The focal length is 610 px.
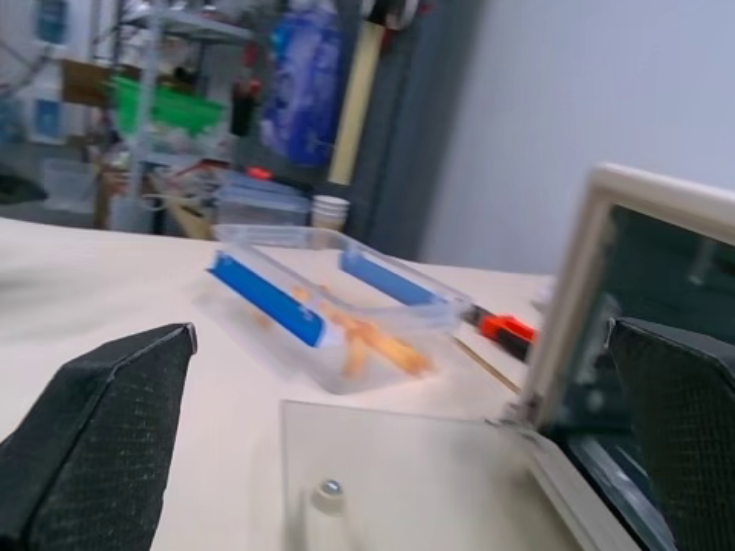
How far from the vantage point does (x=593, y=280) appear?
335 millimetres

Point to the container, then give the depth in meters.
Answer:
(333, 298), 0.414 meters

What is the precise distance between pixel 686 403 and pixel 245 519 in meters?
0.253

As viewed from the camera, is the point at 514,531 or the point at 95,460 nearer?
the point at 95,460

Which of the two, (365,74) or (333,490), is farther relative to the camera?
(365,74)

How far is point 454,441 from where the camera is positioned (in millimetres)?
392

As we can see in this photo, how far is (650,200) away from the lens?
27.9 cm

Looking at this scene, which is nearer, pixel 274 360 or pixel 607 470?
pixel 607 470

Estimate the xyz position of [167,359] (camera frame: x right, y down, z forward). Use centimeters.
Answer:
(-3.0, 1.3, 9.1)

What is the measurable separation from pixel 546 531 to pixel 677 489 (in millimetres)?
265

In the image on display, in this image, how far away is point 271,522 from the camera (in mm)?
286

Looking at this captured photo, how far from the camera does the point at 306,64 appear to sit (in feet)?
4.009

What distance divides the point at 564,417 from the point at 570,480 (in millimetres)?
52

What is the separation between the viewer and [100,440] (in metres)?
0.067

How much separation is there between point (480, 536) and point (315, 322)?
0.175 m

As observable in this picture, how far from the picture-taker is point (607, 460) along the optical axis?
1.064 ft

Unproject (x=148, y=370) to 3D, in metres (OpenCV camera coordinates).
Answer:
(-0.030, 0.013, 0.083)

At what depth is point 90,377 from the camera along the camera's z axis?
7.2 centimetres
